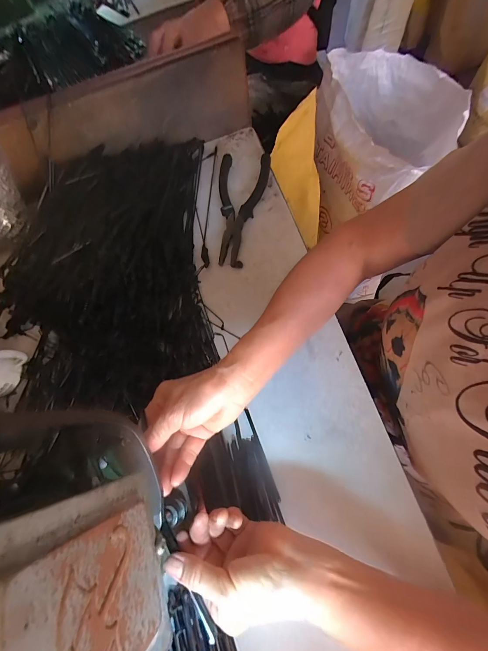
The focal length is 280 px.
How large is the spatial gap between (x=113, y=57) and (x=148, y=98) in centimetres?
27.1

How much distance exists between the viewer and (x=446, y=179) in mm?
213

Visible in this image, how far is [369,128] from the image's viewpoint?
2.603ft

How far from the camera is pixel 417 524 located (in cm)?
26.9

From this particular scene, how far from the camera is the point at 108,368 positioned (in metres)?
0.354

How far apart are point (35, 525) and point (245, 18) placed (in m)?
0.691

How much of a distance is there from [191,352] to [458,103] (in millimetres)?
808

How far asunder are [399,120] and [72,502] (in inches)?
42.73

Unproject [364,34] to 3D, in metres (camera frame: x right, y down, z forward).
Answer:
(0.584, -1.409, 1.345)

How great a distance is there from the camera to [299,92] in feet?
1.959

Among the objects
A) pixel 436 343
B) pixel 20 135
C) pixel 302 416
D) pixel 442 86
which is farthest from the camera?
pixel 442 86

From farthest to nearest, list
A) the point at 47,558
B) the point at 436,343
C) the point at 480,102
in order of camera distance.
the point at 480,102, the point at 436,343, the point at 47,558

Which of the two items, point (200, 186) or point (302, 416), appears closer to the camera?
point (302, 416)

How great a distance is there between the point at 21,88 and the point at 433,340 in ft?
2.591

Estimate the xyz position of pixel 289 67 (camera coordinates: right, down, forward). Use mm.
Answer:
(113, -629, 683)

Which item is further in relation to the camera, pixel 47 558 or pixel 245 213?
pixel 245 213

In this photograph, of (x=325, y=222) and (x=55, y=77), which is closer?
(x=55, y=77)

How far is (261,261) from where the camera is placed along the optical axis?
1.278 ft

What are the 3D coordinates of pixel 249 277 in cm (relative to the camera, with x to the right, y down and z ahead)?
(0.8, -6.5, 38.5)

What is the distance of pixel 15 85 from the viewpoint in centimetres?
54.0

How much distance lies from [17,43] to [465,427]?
3.088 ft

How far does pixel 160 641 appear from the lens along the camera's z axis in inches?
5.85

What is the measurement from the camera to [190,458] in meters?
0.273
